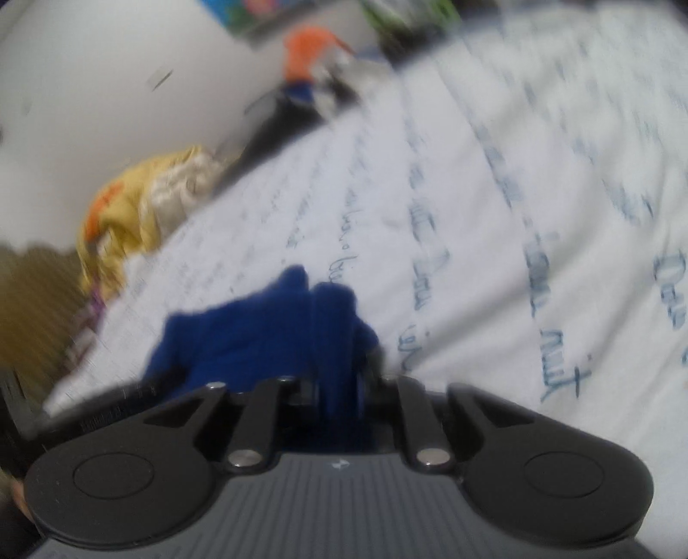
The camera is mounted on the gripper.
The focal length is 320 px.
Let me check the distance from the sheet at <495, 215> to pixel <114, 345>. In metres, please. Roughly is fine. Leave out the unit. 0.64
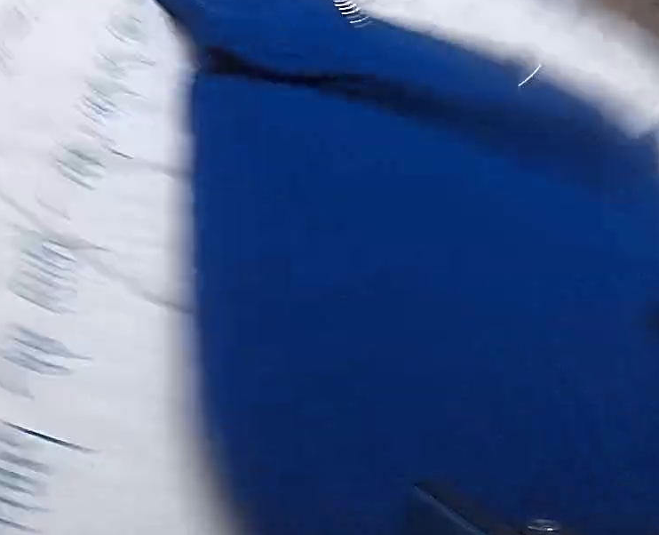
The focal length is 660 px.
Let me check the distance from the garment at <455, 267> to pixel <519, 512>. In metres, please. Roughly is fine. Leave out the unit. 0.12
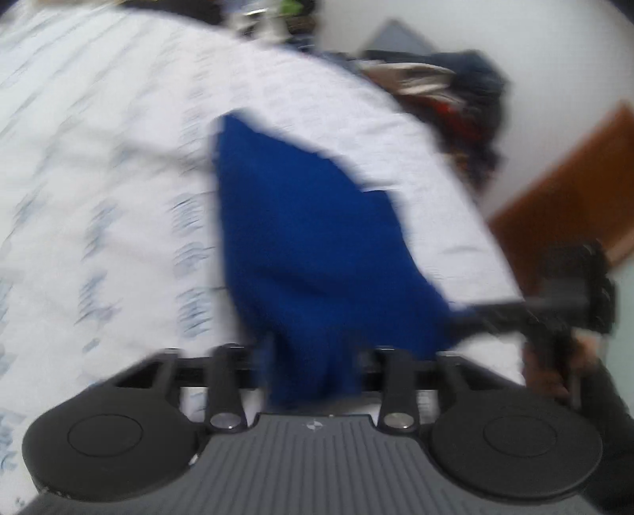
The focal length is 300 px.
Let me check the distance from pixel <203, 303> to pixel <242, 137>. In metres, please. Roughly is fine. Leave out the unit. 0.17
